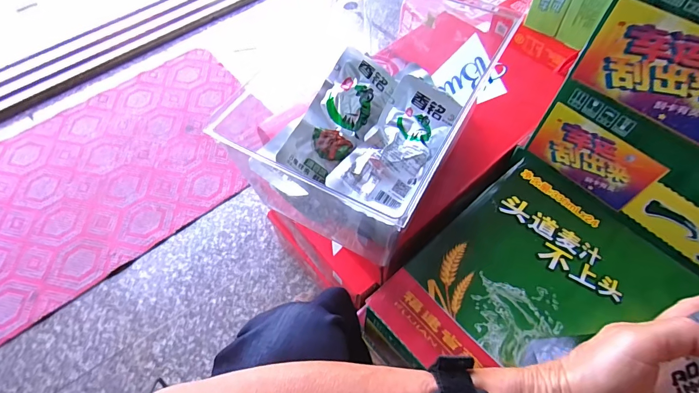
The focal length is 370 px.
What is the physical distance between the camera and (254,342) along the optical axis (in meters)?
0.26

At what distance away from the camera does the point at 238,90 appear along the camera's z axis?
1.03 metres

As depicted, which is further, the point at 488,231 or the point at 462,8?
the point at 462,8

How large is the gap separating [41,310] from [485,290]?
2.692ft

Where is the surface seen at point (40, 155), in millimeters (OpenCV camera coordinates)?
(-776, -102, 935)

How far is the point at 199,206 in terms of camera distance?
2.764 feet

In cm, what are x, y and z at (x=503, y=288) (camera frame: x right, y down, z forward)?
(15.6, 9.4, 37.8)

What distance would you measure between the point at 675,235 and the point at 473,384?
30.5 cm

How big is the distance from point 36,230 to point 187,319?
0.42m

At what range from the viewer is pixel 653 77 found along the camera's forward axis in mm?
304

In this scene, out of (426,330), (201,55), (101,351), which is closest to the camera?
(426,330)

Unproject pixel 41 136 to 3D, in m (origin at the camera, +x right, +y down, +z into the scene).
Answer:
(-0.801, -0.155, 0.967)

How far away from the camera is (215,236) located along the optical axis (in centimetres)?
80.7

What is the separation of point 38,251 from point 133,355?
13.47 inches

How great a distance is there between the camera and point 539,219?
1.367ft

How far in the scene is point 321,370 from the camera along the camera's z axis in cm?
22.1

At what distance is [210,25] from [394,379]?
126.7cm

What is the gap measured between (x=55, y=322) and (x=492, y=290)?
2.623 feet

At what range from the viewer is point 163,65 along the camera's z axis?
1097 millimetres

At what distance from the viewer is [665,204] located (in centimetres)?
36.1

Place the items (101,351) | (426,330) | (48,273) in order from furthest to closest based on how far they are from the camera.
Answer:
(48,273) > (101,351) > (426,330)

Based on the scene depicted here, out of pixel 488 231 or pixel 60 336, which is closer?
pixel 488 231

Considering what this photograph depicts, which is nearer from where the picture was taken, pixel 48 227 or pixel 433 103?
pixel 433 103
